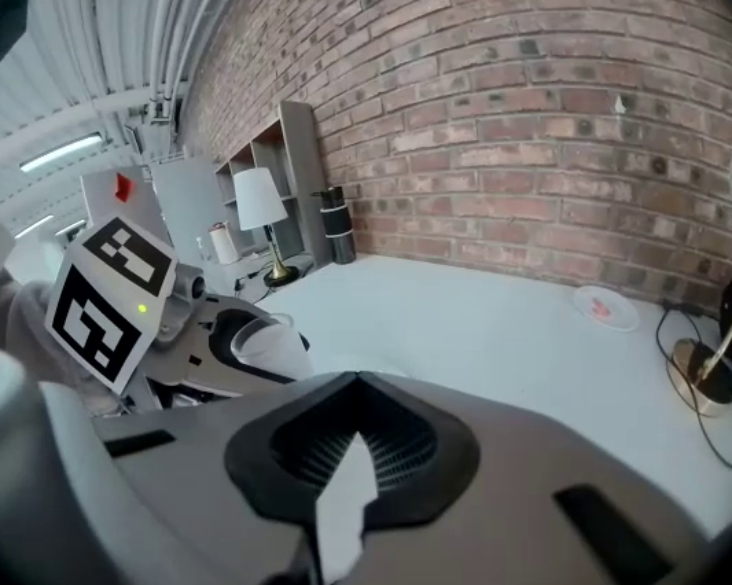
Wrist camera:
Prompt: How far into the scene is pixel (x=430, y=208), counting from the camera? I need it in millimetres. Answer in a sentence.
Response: The range from the camera to pixel (x=430, y=208) is 519 mm.

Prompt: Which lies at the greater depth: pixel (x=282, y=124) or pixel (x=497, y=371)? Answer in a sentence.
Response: Of pixel (x=282, y=124) and pixel (x=497, y=371), the more distant from the viewpoint is pixel (x=282, y=124).

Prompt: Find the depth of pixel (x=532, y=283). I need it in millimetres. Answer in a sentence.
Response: The range from the camera to pixel (x=532, y=283) is 422 mm.

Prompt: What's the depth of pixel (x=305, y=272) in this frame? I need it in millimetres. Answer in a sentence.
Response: The z-distance from the camera to pixel (x=305, y=272) is 729 mm.

